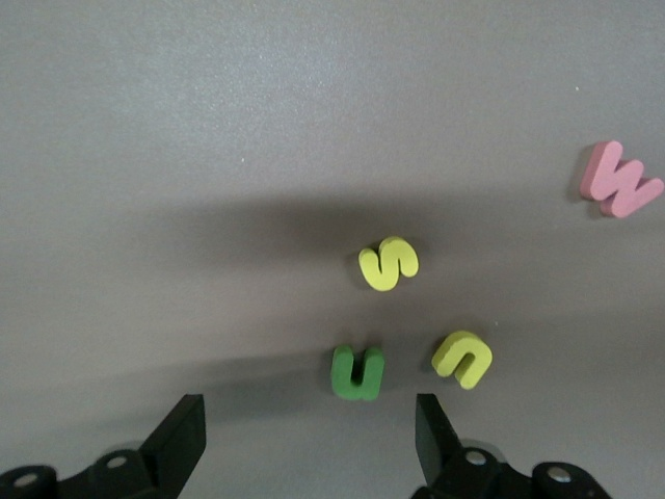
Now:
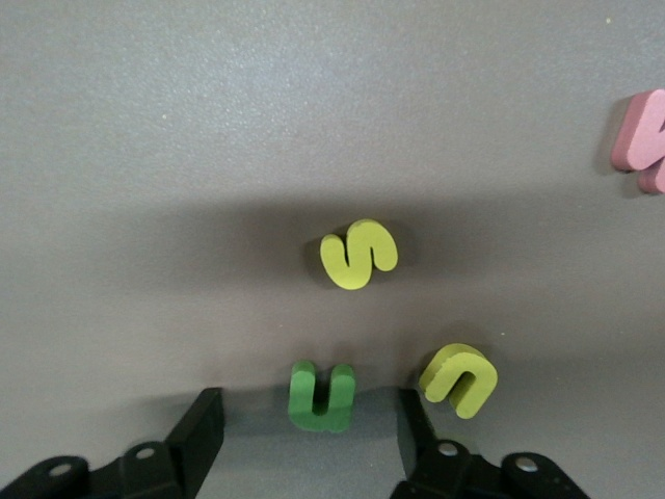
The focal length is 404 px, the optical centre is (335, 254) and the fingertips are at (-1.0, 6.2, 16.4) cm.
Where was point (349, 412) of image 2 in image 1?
[379, 383]
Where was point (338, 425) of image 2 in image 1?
[370, 394]
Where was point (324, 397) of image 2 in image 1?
[359, 372]
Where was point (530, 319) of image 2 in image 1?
[517, 312]
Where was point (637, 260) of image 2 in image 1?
[599, 267]
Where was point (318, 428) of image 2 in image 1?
[354, 396]
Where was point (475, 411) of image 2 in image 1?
[475, 383]
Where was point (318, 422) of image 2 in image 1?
[354, 391]
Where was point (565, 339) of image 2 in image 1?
[544, 328]
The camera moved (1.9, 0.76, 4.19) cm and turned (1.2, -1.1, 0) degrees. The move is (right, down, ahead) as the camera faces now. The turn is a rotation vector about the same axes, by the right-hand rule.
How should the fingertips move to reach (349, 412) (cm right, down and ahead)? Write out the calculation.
Same point in image 1: (379, 383)
Lens distortion: small
Corrected for the turn = (379, 383) rotated by (-1.2, 1.1, 0) degrees = (387, 393)
Disparity in x = 387 - 349 = 38 px
Pixels from centre = 387 - 335 = 52 px
Depth = (focal length * move right - pixels from centre * move ahead) / disparity = (404 * 1.9 - 52 * 4.19) / 38 = (767.6 - 217.88) / 38 = 549.72 / 38 = 14.5 cm
Right of the camera = (x - centre x) * depth / focal length = (349 - 335) * 14.5 / 404 = 0.5 cm
Down from the camera = (y - centre y) * depth / focal length = (412 - 254) * 14.5 / 404 = 5.7 cm
From the fingertips = (right, down, depth) - fingertips = (0.5, 5.7, 14.5) - (-1.0, 6.2, 16.4) = (1.5, -0.5, -1.9) cm
Between the fingers? yes
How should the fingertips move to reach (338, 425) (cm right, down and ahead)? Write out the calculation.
Same point in image 1: (370, 394)
Lens distortion: small
Corrected for the turn = (370, 394) rotated by (-1.2, 1.1, 0) degrees = (378, 404)
Disparity in x = 378 - 338 = 40 px
Pixels from centre = 378 - 335 = 43 px
Depth = (focal length * move right - pixels from centre * move ahead) / disparity = (404 * 1.9 - 43 * 4.19) / 40 = (767.6 - 180.17) / 40 = 587.43 / 40 = 14.7 cm
Right of the camera = (x - centre x) * depth / focal length = (338 - 335) * 14.7 / 404 = 0.1 cm
Down from the camera = (y - centre y) * depth / focal length = (425 - 254) * 14.7 / 404 = 6.2 cm
From the fingertips = (right, down, depth) - fingertips = (0.1, 6.2, 14.7) - (-1.0, 6.2, 16.4) = (1.1, 0.0, -1.7) cm
Between the fingers? yes
